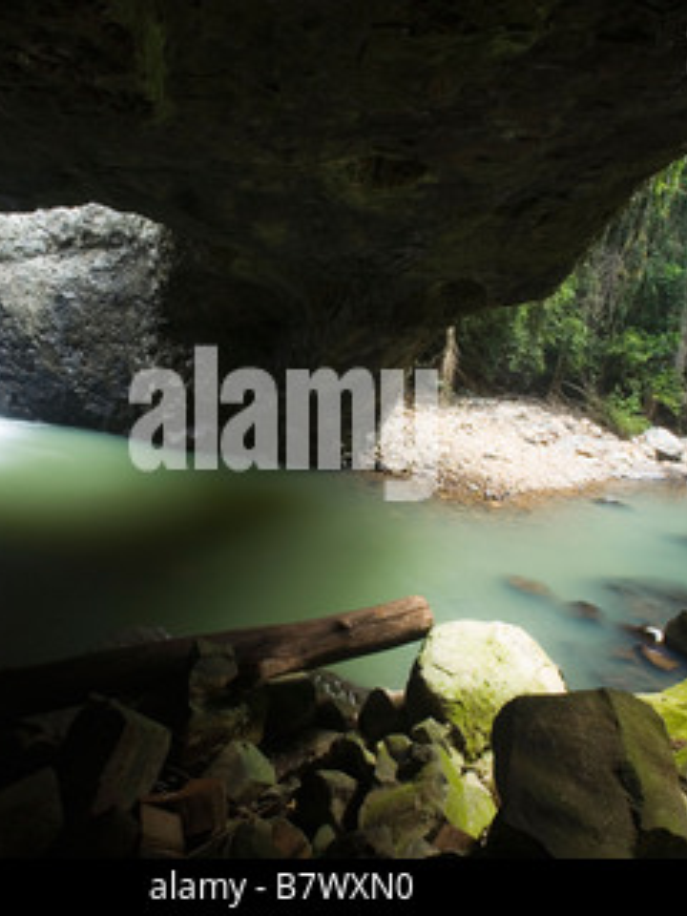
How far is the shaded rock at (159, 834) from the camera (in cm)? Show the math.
Edges: (149, 804), (149, 857)
Real span ≈ 18.0 cm
Span in the image = 857 - 804 = 53 px
Focal length ≈ 560 px
Distance = focal length × real span / span in the image = 560 × 18.0 / 53 = 190.2 cm
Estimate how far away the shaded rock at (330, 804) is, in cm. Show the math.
Edges: (294, 796), (358, 796)
Real span ≈ 24.7 cm
Span in the image = 358 - 294 = 64 px
Distance = focal length × real span / span in the image = 560 × 24.7 / 64 = 216.1 cm
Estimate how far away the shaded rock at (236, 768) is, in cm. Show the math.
Edges: (222, 748), (265, 791)
Real span ≈ 24.5 cm
Span in the image = √((265 - 222)² + (791 - 748)²) = 61 px
Distance = focal length × real span / span in the image = 560 × 24.5 / 61 = 224.9 cm
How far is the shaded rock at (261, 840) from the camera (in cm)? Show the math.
Edges: (197, 853), (312, 852)
Real span ≈ 38.6 cm
Span in the image = √((312 - 197)² + (853 - 852)²) = 115 px
Distance = focal length × real span / span in the image = 560 × 38.6 / 115 = 188.0 cm
